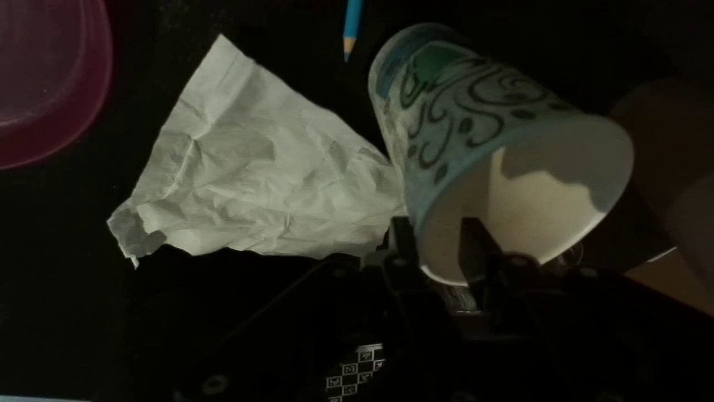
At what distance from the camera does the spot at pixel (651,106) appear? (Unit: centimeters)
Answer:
26.3 cm
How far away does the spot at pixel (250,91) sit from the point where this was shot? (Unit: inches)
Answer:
8.2 in
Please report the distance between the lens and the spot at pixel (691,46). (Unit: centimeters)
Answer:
25.5 cm
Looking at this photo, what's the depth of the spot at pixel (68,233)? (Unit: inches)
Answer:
11.3 in
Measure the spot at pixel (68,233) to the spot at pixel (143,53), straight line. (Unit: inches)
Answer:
6.3 in
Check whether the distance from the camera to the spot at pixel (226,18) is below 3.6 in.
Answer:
no
